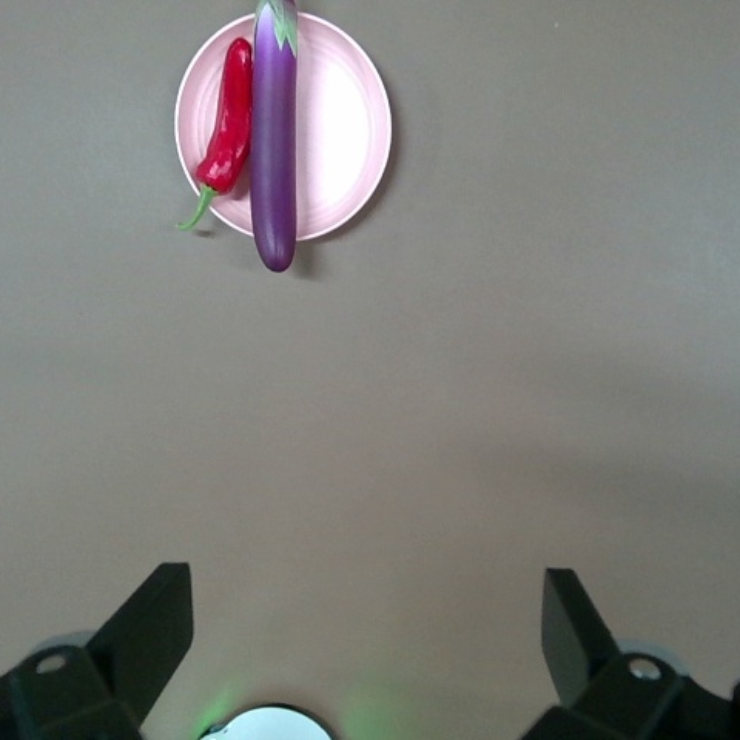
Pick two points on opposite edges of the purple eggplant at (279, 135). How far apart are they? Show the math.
True size ≈ 3.7 cm
Endpoints: (252, 135), (295, 135)
Size in pixels = 295 − 252 = 43 px
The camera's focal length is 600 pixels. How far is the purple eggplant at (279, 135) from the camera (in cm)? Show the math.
Distance = focal length × true size ÷ size in pixels = 600 × 3.7 ÷ 43 = 51.6 cm
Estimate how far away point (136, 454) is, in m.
0.630
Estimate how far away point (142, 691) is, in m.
0.124
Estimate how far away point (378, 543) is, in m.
0.634
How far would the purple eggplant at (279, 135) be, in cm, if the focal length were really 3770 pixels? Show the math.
Distance = focal length × true size ÷ size in pixels = 3770 × 3.7 ÷ 43 = 324.4 cm
